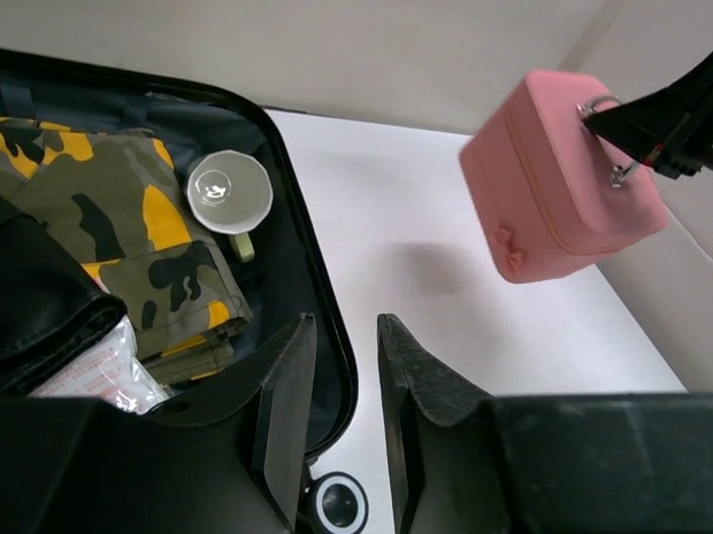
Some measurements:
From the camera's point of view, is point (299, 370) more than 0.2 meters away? nope
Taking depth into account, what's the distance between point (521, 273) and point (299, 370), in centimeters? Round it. 42
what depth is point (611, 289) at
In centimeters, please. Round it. 82
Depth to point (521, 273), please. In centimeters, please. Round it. 49
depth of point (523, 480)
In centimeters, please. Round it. 3
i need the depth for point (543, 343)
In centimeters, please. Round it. 65
